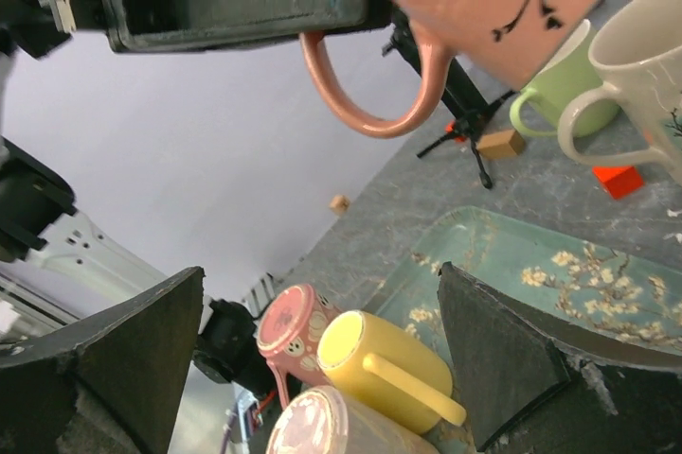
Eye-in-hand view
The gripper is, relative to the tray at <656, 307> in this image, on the left.
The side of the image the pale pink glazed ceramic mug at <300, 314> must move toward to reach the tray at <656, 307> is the right.
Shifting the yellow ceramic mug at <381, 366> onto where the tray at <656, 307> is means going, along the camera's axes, 7.4 inches right, 2.0 inches up and 1.3 inches back.
